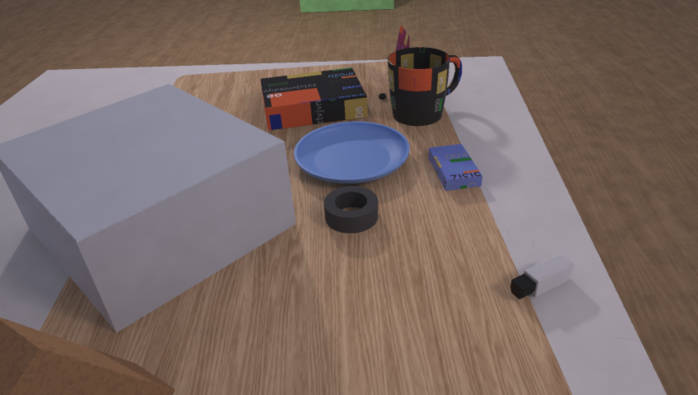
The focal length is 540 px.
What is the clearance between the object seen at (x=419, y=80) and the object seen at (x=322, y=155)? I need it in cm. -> 3.6 cm.
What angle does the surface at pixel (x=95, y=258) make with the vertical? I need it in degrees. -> 0 degrees.
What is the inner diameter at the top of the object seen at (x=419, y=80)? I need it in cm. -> 7.4 cm.
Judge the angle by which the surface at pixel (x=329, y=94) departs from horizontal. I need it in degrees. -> 0 degrees.
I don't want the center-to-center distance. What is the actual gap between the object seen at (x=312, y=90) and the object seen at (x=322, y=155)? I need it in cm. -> 3.3 cm.
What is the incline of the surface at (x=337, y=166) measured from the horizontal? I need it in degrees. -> 0 degrees.
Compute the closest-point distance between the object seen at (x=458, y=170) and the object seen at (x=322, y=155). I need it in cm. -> 2.1 cm.
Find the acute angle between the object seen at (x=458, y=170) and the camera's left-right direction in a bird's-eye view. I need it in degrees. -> 82 degrees.
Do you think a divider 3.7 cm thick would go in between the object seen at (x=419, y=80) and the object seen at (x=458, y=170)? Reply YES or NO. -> YES.
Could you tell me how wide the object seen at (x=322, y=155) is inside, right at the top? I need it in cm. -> 12.6 cm.
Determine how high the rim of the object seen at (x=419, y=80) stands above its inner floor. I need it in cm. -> 7.3 cm.
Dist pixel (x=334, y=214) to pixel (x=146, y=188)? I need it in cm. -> 17.0 cm.
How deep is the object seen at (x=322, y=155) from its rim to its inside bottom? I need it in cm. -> 1.3 cm.
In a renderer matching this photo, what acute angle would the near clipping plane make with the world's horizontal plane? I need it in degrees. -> 55 degrees.
